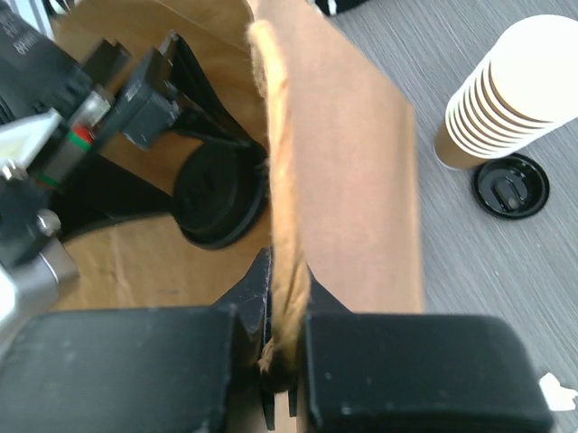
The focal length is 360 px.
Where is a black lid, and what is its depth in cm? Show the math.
Location: (510, 184)
Edges: (477, 200), (546, 177)
Span in the image = √((546 − 477)² + (200 − 177)²) = 73 px
Actual span ≈ 9.1 cm
Distance from the camera = focal length × actual span ÷ span in the image = 360 × 9.1 ÷ 73 = 44.9 cm
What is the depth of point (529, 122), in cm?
28.6
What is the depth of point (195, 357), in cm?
3.7
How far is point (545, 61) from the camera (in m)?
0.28
